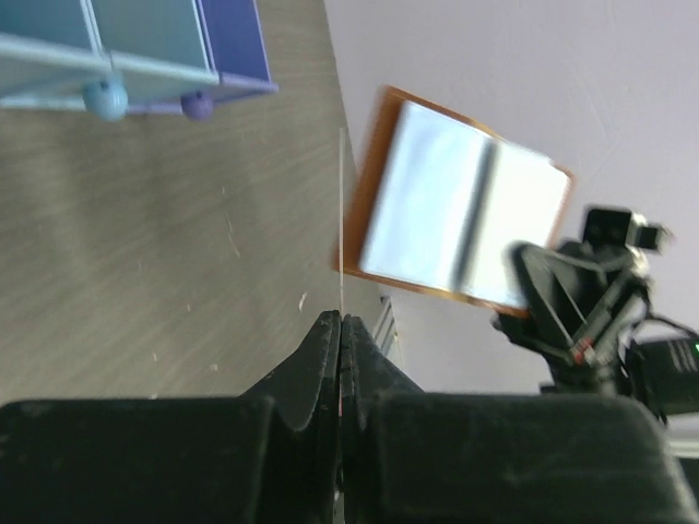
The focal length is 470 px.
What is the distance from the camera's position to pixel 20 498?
0.03m

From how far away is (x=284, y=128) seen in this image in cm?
49.3

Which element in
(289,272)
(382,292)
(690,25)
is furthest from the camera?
(382,292)

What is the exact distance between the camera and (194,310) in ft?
1.08

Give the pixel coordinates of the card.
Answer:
[342, 218]

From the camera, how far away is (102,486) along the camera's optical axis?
3.0cm

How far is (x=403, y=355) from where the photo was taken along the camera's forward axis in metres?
0.87

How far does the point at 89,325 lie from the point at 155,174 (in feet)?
0.36

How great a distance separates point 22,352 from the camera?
0.21 m

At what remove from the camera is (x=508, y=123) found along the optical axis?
670mm

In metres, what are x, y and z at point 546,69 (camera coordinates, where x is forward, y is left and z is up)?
(0.633, -0.266, 0.260)

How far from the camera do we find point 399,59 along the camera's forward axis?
0.67 metres

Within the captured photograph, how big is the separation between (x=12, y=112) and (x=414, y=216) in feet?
0.66

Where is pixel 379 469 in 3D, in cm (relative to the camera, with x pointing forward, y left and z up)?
(3.2, -0.2, -1.4)

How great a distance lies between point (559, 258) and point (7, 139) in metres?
0.32

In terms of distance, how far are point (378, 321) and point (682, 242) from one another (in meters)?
0.46

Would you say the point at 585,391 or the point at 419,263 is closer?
the point at 419,263
